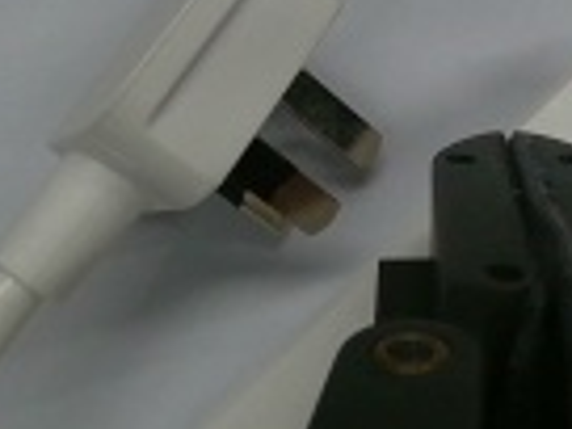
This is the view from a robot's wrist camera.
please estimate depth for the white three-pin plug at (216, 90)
roughly 0.111 metres
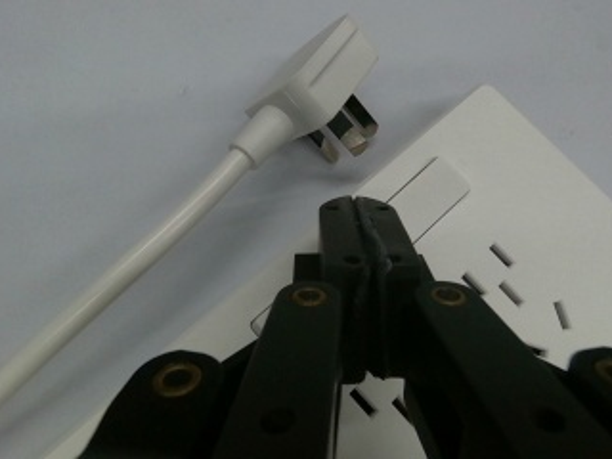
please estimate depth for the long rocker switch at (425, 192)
roughly 0.119 metres
